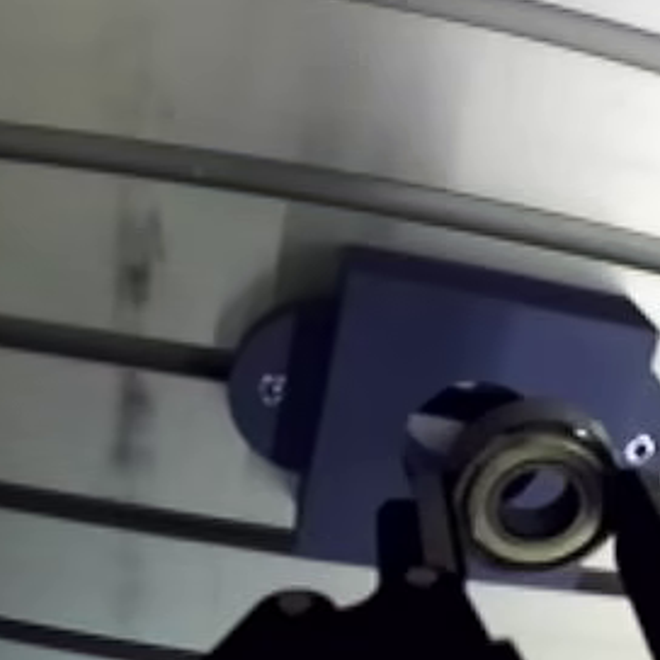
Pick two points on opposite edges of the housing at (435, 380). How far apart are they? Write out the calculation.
Actual span: about 10.4 cm
Endpoints: (245, 443), (642, 313)
Span in the image = sqrt((642 - 245)^2 + (443 - 313)^2) = 418 px
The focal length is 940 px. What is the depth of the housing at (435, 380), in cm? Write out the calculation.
Depth = focal length * actual span / span in the image = 940 * 10.4 / 418 = 23.4 cm
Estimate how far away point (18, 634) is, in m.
0.276
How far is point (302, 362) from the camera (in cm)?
22.7
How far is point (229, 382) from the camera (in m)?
0.228
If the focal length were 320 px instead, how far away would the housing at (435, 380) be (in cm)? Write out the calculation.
Depth = focal length * actual span / span in the image = 320 * 10.4 / 418 = 8.0 cm
